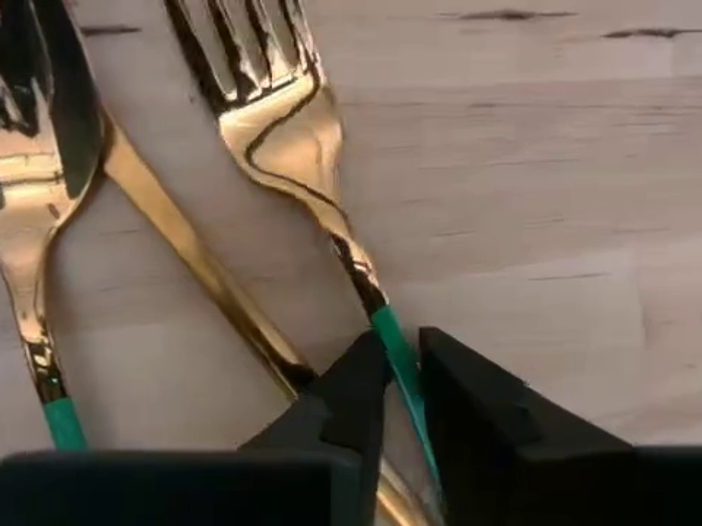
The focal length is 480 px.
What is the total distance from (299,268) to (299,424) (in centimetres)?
3.6

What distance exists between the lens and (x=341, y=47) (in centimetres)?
8.8

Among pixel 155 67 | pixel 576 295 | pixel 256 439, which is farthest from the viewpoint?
pixel 576 295

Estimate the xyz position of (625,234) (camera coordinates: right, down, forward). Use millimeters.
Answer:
(64, -7, 109)

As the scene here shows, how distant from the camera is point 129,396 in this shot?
8.6cm

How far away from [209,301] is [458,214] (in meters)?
0.052

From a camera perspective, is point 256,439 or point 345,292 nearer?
point 256,439

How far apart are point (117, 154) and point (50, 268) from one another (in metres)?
0.023

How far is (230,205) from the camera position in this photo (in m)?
0.088

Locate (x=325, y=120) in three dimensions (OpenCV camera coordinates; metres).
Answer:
(-0.005, -0.026, 0.088)

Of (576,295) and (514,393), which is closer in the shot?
(514,393)

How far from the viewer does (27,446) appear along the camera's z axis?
0.083 meters

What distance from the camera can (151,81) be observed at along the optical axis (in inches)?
3.25

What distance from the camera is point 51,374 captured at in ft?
0.262

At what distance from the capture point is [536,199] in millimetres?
103

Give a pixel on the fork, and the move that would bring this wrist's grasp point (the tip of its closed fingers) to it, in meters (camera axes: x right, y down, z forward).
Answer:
(282, 132), offset (-0.024, -0.044, -0.022)

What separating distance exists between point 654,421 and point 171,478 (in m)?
0.122

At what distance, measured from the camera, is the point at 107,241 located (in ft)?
0.273
